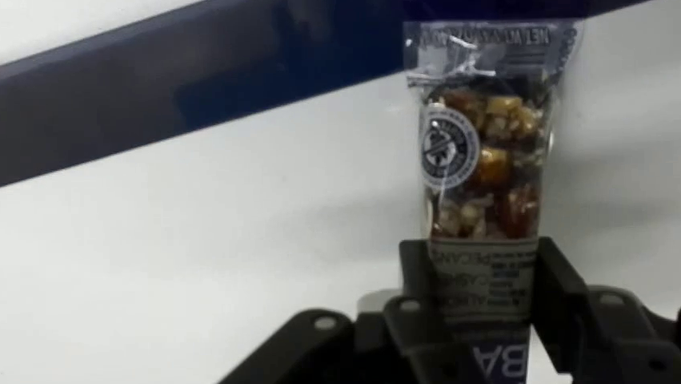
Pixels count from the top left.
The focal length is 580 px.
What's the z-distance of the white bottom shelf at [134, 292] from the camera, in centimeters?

20.9 cm.

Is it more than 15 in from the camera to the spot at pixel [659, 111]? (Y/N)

N.

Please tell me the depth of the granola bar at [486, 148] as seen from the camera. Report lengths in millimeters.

140 mm.

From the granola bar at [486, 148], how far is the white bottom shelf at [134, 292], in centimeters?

13.6 cm.

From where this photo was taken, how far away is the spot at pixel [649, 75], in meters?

0.158 m.

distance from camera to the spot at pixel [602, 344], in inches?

4.1 in.

